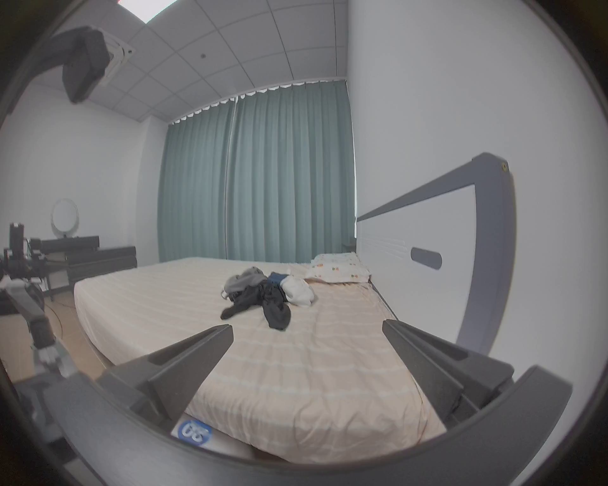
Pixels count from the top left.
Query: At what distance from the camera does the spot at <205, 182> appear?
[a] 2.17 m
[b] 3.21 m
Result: a
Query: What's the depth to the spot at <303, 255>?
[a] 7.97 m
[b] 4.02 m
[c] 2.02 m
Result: c
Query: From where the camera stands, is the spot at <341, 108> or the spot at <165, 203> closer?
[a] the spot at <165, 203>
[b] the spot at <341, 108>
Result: b
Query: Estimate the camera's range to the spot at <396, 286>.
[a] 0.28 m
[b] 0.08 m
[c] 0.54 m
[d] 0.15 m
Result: c
